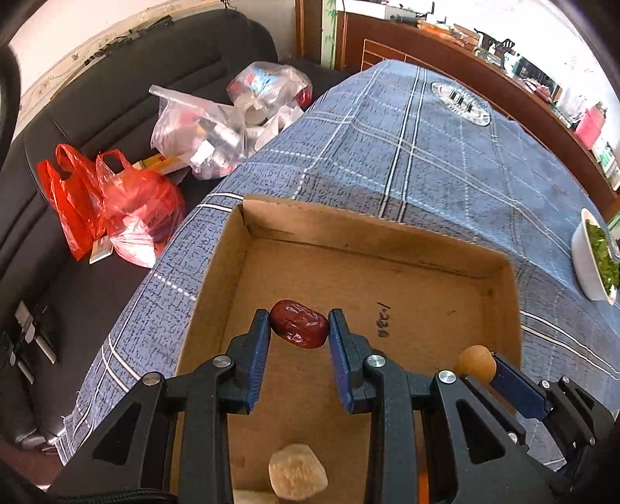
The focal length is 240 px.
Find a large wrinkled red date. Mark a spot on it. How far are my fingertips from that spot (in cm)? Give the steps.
Where the fingertips would meet: at (297, 316), depth ≈ 13.1 cm
Large wrinkled red date: at (298, 324), depth ≈ 11.1 cm
Forward = object depth - fingertip depth = 11.1 - 13.1 = -2.0 cm
Right of the fingertips ≈ 0.0 cm
Down from the fingertips ≈ -0.1 cm
Distance = sqrt(forward^2 + right^2 + down^2) = sqrt((-2.0)^2 + 0.0^2 + (-0.1)^2) = 2.0 cm
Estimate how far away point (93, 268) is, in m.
0.516
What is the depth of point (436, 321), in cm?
14.0
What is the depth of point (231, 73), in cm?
68.3
